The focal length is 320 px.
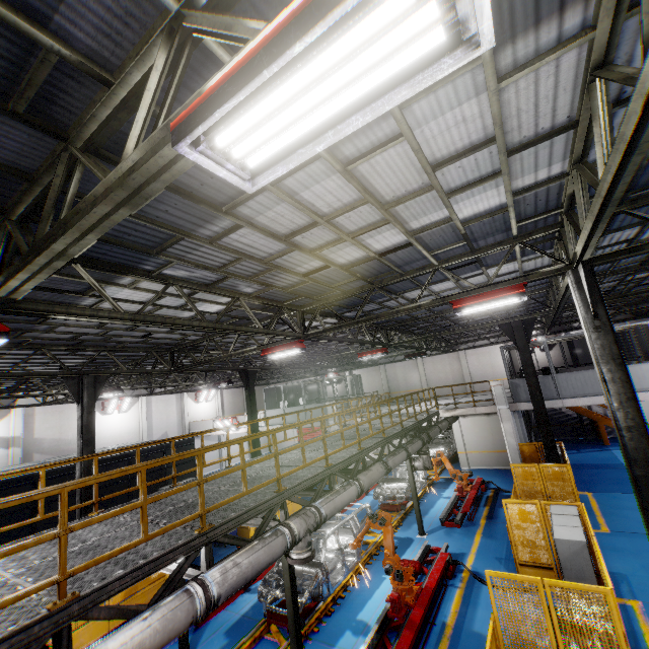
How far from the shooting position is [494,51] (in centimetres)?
316

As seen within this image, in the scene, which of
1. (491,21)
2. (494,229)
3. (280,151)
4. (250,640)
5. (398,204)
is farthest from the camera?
(250,640)

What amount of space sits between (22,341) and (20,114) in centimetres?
1059

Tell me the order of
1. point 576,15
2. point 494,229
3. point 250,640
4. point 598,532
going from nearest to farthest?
1. point 576,15
2. point 494,229
3. point 250,640
4. point 598,532

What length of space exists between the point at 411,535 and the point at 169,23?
1599cm

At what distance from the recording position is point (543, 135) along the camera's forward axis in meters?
4.43

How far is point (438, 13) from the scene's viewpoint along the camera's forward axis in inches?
53.4

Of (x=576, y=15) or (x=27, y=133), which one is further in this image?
(x=27, y=133)

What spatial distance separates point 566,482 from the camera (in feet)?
40.0

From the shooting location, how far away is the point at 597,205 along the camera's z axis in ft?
14.4

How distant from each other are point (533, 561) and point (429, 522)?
5.36m

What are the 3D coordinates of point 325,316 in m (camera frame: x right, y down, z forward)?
(0.02, -0.30, 12.62)

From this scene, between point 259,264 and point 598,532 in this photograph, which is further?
point 598,532

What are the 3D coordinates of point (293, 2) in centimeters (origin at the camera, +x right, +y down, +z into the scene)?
(-16, -168, 169)

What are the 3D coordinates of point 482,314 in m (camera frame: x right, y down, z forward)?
(9.09, -0.56, 18.70)

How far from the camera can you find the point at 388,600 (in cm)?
881

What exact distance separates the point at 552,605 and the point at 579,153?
7.69m

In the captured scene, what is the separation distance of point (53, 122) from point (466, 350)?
1209 inches

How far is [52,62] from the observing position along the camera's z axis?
2.63m

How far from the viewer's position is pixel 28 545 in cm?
376

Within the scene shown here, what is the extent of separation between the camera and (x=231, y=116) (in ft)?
5.84

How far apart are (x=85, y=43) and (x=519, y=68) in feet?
13.2

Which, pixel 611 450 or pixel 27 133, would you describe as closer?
pixel 27 133
